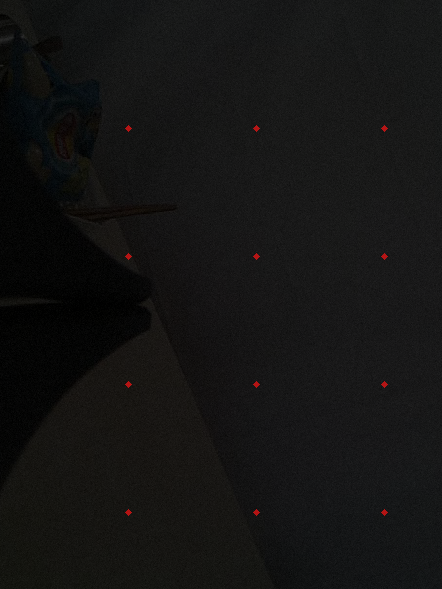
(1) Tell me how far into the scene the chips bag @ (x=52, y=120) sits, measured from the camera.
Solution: 46.9 cm
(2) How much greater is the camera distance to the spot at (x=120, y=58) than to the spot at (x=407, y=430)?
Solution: 24.9 cm
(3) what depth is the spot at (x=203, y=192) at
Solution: 99.9 cm
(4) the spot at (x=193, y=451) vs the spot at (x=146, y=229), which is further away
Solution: the spot at (x=146, y=229)
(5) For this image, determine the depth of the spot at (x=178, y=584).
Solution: 47.8 cm
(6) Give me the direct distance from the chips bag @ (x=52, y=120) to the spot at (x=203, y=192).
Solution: 54.6 cm
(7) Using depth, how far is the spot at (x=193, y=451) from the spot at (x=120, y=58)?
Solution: 86.8 cm
